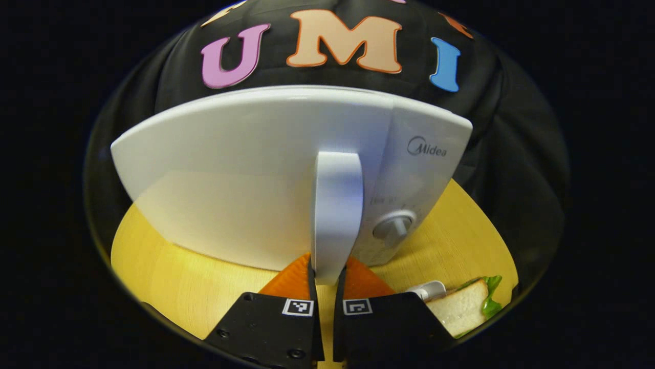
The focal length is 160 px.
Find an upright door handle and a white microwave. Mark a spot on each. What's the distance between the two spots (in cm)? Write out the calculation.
Upright door handle: at (334, 205), depth ≈ 6.6 cm
White microwave: at (256, 173), depth ≈ 8.5 cm
Offset in the image plane ≈ 4.6 cm
Depth offset = 8.5 − 6.6 = 1.9 cm
Straight-line distance = √(offset in the image plane² + depth offset²) = √(4.6² + 1.9²) = 5.0 cm
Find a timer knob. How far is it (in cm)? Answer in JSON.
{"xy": [393, 228], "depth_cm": 12.0}
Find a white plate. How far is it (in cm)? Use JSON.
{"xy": [429, 288], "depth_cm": 16.4}
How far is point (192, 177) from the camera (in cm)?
8.5
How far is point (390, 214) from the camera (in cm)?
11.6
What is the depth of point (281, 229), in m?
0.12
